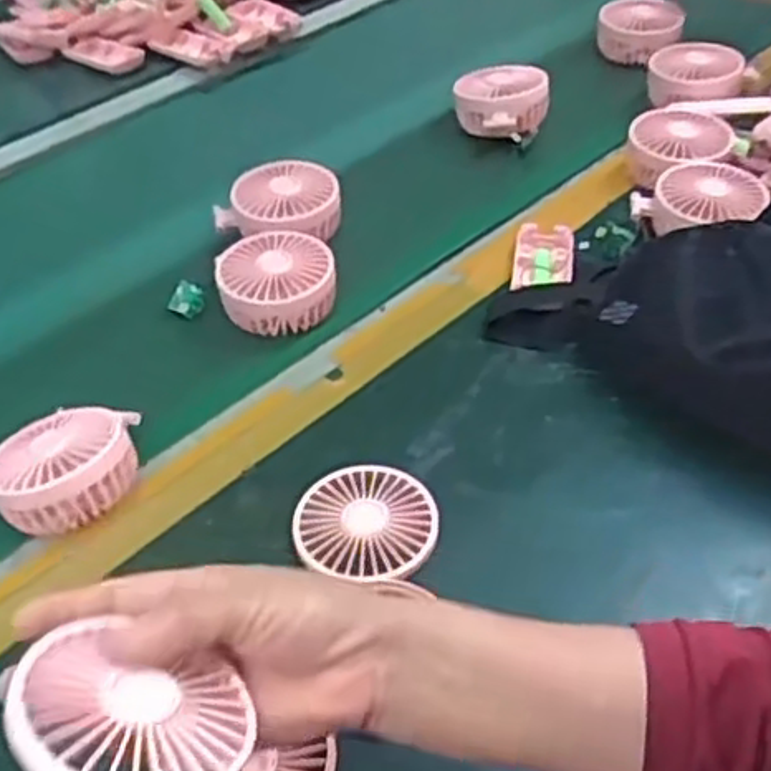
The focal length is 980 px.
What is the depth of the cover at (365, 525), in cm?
60.7
